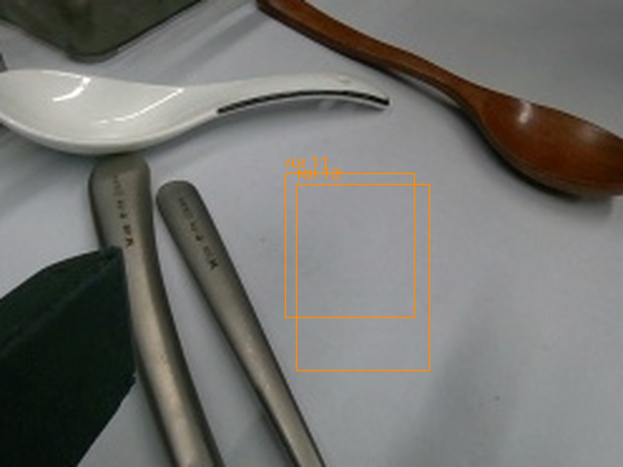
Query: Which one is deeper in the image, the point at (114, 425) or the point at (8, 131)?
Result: the point at (8, 131)
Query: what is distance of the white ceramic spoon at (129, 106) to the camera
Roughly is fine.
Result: ~19 cm
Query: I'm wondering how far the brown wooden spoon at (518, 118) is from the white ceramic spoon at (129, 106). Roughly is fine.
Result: ~14 cm
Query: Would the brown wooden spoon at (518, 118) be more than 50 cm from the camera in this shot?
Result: nope
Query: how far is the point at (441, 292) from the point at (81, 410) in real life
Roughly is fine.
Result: ~11 cm
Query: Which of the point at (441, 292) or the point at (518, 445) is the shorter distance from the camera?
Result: the point at (518, 445)
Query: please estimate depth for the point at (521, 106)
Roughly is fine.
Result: ~21 cm
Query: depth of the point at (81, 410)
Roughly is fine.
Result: ~7 cm
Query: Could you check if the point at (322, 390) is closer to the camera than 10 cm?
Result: nope
